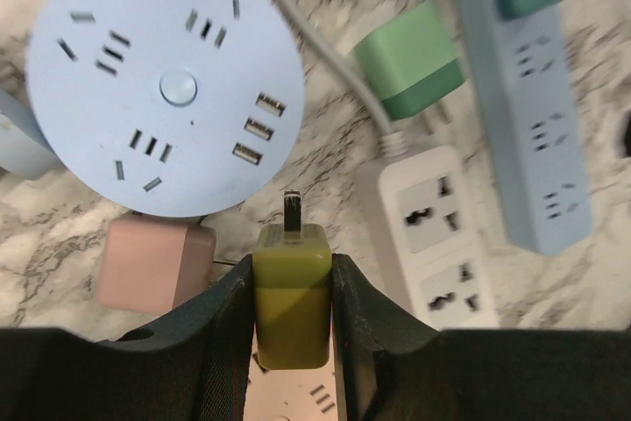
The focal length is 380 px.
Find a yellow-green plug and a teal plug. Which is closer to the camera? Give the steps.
Yellow-green plug: at (293, 249), depth ≈ 12.6 cm
Teal plug: at (407, 54), depth ≈ 18.4 cm
Compare the depths: 12.6 < 18.4
Closer: yellow-green plug
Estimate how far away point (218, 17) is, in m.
0.156
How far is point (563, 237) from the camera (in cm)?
22.7
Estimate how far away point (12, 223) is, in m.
0.169
